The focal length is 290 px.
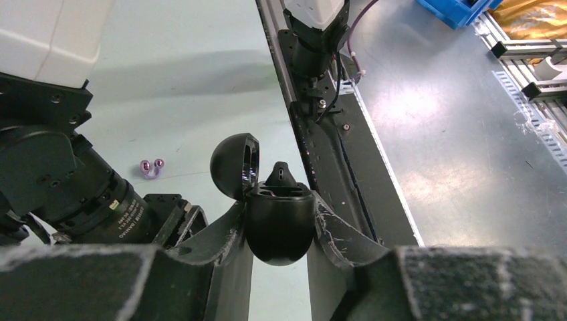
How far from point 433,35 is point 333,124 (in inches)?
14.74

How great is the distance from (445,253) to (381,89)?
1.755 ft

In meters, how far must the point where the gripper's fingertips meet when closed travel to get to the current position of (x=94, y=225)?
0.149

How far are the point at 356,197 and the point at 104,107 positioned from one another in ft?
1.274

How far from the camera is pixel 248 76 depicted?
491 millimetres

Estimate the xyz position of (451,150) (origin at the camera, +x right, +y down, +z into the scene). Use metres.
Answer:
(0.282, -0.018, 0.486)

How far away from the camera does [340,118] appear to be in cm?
47.4

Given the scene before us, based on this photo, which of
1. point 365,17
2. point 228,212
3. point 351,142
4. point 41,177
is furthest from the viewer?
point 365,17

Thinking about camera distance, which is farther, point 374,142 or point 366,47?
point 366,47

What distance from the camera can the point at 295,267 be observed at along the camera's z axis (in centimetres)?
35.6

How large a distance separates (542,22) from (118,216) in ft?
4.054

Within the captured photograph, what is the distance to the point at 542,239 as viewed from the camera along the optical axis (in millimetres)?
432

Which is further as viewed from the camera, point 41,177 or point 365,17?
point 365,17

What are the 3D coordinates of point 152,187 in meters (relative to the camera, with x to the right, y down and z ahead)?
(-0.173, 0.035, 0.373)

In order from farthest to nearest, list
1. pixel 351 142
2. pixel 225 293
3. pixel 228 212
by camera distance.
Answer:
1. pixel 351 142
2. pixel 228 212
3. pixel 225 293

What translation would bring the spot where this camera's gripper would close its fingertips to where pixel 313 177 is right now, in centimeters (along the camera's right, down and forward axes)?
(4.3, 0.5, 26.8)

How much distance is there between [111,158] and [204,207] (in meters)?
0.143

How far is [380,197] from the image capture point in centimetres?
41.7

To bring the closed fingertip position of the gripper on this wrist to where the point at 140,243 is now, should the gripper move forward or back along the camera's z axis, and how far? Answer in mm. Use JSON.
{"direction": "forward", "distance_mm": 82}

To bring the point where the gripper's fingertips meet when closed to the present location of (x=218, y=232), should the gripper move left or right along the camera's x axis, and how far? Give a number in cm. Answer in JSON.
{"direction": "left", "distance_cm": 2.0}

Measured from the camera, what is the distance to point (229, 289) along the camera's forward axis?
76mm

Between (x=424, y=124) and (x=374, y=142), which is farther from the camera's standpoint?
(x=424, y=124)

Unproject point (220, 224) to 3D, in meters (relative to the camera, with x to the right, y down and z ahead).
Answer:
(-0.023, 0.022, 0.099)

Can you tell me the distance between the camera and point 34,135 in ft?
0.429

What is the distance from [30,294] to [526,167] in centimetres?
64.6

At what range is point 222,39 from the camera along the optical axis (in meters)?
0.522

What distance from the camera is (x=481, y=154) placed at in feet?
1.613
